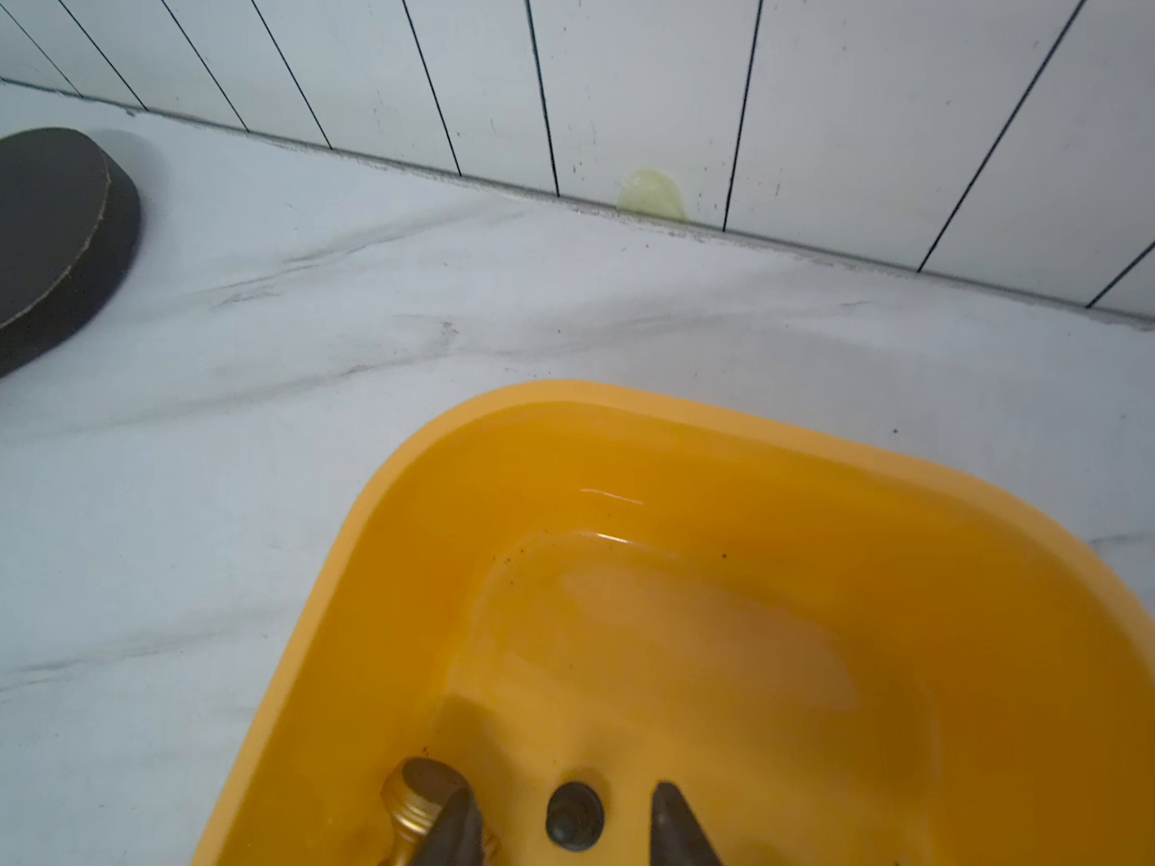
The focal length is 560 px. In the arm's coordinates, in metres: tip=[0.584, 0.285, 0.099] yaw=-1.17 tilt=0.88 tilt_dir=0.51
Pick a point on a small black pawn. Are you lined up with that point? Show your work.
Small black pawn: at (573, 815)
Spot straight below the gripper: (589, 799)
Gap right in the picture ≈ -0.004 m
Gap up in the picture ≈ -0.004 m
Picture right, in the arm's axes = (cos(yaw), sin(yaw)) = (cos(-1.17), sin(-1.17)) = (0.390, -0.921)
Picture up, in the arm's axes = (-sin(yaw), cos(yaw)) = (0.921, 0.390)
Move = gap right · picture right + gap up · picture up = -0.004 · (0.390, -0.921) + (-0.004) · (0.921, 0.390) = (-0.005, 0.002) m
New position = tip + move = (0.584, 0.285) + (-0.005, 0.002) = (0.579, 0.287) m
Distance to move = √((-0.005)² + 0.002²) = 0.005 m
Lined up (within 0.02 m)? 0.005 < 0.02, so yes
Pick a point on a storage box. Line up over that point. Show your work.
Storage box: at (733, 459)
Spot straight below the gripper: (589, 799)
Gap right in the picture ≈ 0.039 m
Gap up in the picture ≈ 0.068 m
Picture right, in the arm's axes = (cos(yaw), sin(yaw)) = (cos(-1.17), sin(-1.17)) = (0.390, -0.921)
Picture up, in the arm's axes = (-sin(yaw), cos(yaw)) = (0.921, 0.390)
Move = gap right · picture right + gap up · picture up = 0.039 · (0.390, -0.921) + 0.068 · (0.921, 0.390) = (0.078, -0.009) m
New position = tip + move = (0.584, 0.285) + (0.078, -0.009) = (0.662, 0.276) m
Distance to move = √(0.078² + (-0.009)²) = 0.079 m
Already lined up (within 0.02 m)? 0.079 ≥ 0.02, so no
